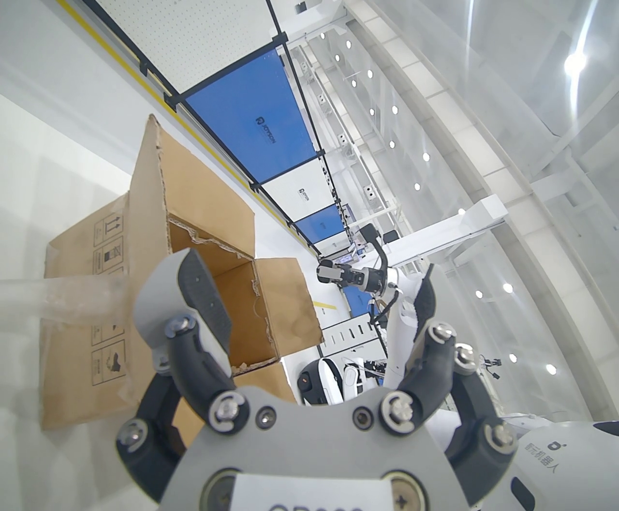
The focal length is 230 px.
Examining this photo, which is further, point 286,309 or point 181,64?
point 181,64

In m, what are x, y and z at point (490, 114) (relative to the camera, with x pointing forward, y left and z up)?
(4.063, -3.240, 2.624)

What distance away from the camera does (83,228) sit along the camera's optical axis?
0.276 metres

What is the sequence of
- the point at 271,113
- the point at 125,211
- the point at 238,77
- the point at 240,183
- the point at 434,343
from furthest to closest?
the point at 240,183 → the point at 271,113 → the point at 238,77 → the point at 125,211 → the point at 434,343

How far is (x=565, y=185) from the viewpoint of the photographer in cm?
344.6

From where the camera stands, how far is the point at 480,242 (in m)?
5.145

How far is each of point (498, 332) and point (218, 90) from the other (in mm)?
6995

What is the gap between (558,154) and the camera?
335.2 cm

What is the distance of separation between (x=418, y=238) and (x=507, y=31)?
3769mm

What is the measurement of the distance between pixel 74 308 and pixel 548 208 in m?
5.808

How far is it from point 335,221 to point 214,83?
3280 mm

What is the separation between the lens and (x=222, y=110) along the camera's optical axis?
7.223 ft

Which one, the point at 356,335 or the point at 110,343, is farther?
the point at 356,335

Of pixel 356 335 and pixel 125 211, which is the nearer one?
pixel 125 211

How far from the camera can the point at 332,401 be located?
206.7 cm

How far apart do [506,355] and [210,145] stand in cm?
710.1

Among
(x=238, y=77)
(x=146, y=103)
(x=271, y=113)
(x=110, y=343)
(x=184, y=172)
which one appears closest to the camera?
(x=110, y=343)

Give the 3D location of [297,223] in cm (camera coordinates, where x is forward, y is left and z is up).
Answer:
(452.0, 35.4, 63.1)

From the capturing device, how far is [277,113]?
240.0 centimetres

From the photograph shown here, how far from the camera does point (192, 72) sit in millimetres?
1842

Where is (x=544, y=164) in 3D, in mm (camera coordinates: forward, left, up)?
(3594, -3839, 1525)

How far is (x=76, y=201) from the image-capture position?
353mm

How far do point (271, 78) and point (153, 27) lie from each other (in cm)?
94.7
